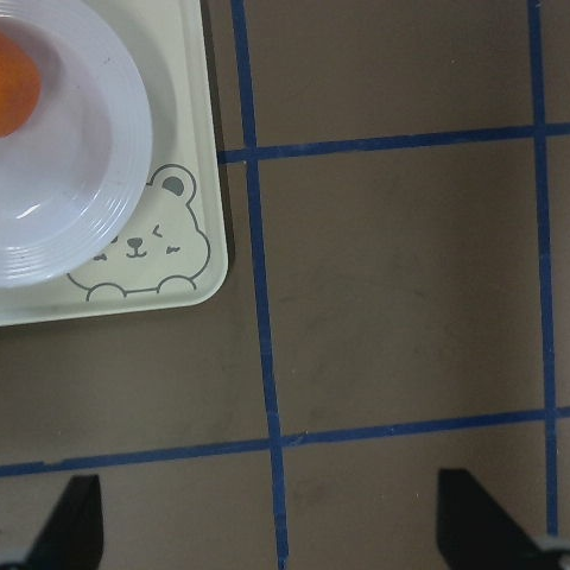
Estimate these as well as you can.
the plate seen at (12, 210) from gripper fingertips	345 millimeters
